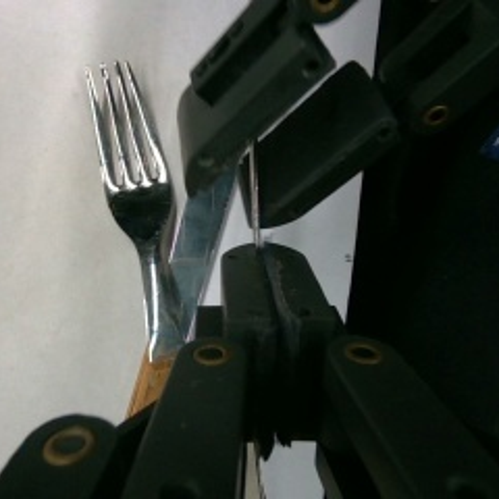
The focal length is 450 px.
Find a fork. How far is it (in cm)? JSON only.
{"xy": [138, 190], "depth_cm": 16.6}
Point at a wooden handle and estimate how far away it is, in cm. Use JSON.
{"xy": [152, 375], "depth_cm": 14.6}
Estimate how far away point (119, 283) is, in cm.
16.4
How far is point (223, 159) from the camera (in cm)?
9.1
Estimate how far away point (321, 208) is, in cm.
17.1
